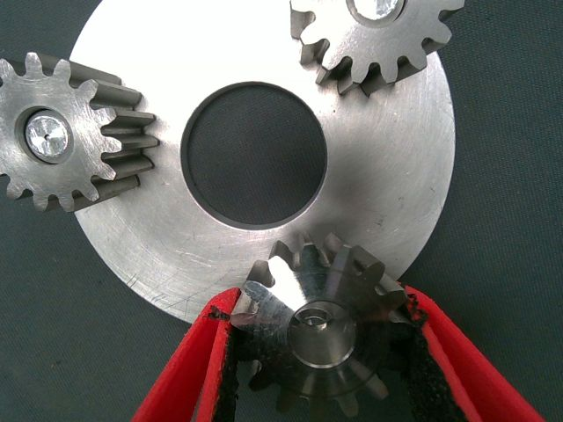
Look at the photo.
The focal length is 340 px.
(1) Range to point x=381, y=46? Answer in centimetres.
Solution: 8.4 cm.
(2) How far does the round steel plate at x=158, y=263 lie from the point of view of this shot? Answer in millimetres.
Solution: 126 mm.
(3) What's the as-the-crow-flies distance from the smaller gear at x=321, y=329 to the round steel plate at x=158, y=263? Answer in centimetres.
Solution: 7.4 cm.
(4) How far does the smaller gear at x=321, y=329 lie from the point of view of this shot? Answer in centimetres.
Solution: 7.8 cm.
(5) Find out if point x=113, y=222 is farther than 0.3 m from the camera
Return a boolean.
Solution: False
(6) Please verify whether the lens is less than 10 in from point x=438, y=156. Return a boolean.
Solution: True
